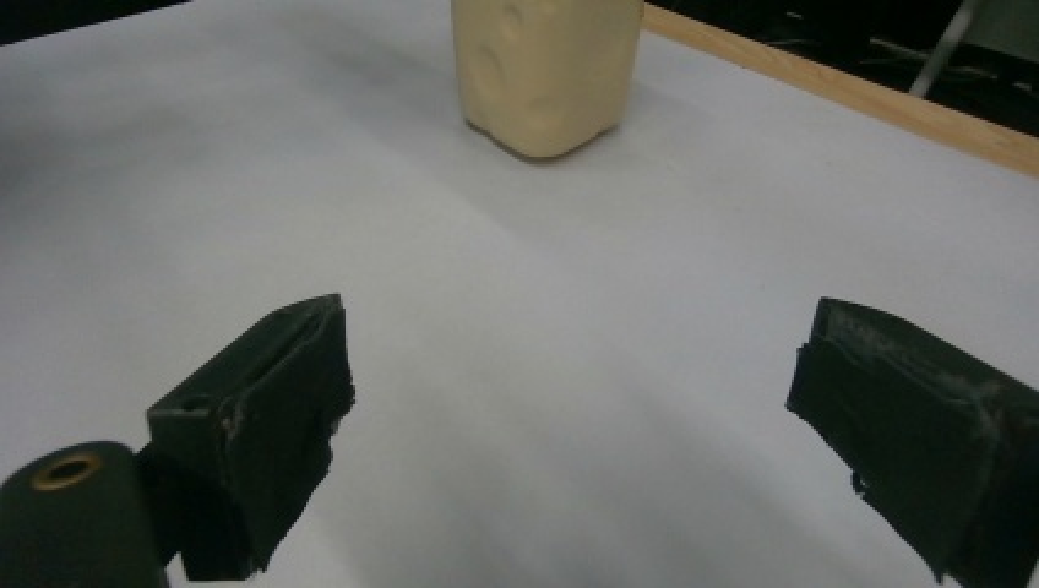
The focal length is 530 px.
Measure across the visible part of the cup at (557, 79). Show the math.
Physical size ≈ 9.7 cm
Edges: (457, 79), (628, 79)
Size in pixels = 628 − 457 = 171 px
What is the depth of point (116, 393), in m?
0.205
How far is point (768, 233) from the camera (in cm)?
27.0
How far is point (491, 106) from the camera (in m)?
0.295
